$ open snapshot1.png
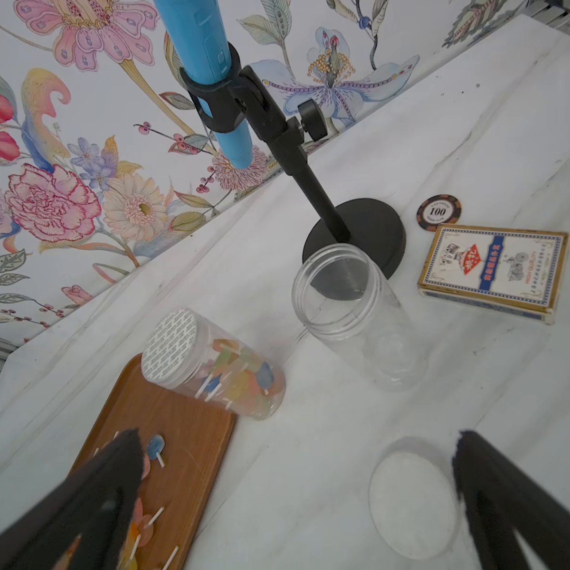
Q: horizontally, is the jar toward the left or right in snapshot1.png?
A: Left
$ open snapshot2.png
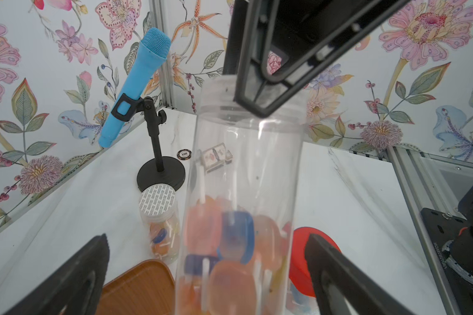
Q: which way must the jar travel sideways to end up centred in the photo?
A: Right
